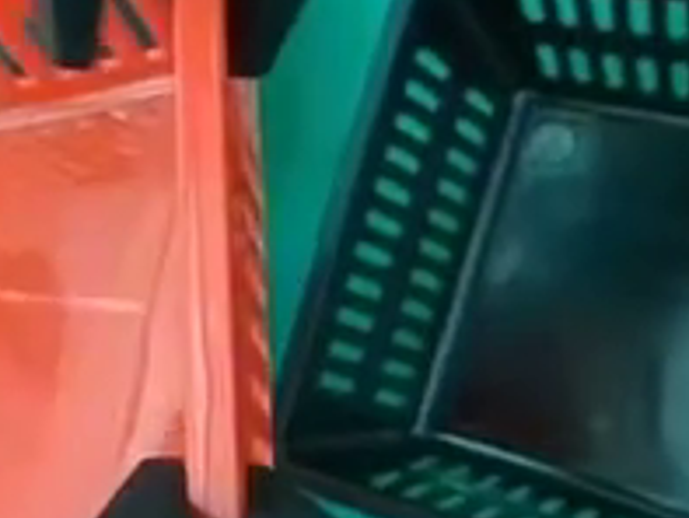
**If you stretched a string from the spot at 375,201 straight to the spot at 382,488, how long would it be? Give it in mm. A rough figure will do. Number only.**
58

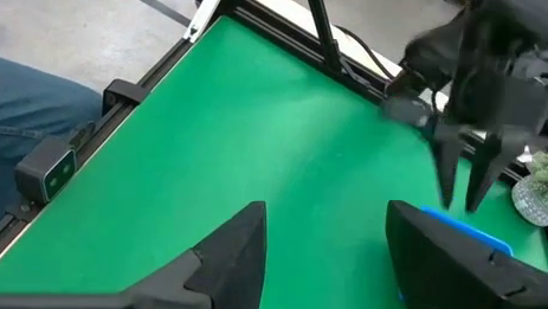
**If you stretched a string from the spot at 542,232 straight to the spot at 421,17, how long would it be? Give it in mm. A rough figure will do. Number only.**
3204

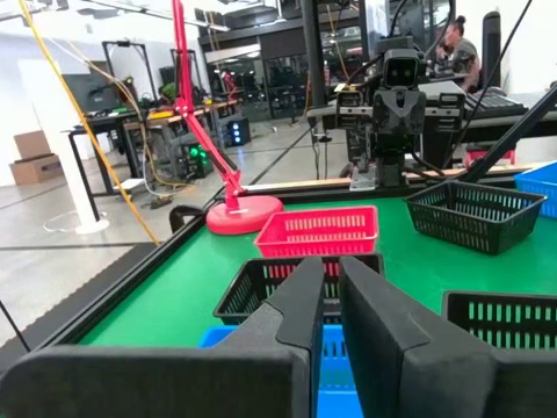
**If you stretched a string from the spot at 289,30 straight to the spot at 56,215, how long would it be? Give it in mm. A rough figure will do. Number only.**
3397

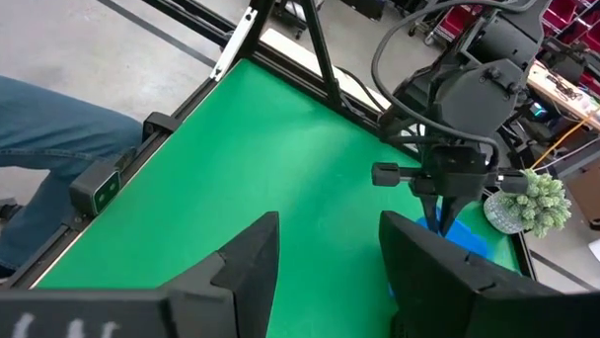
**If you stretched a string from the spot at 338,205 straight to the spot at 537,132, how long would it be? Give it in mm. A rough figure will do. Number only.**
3586

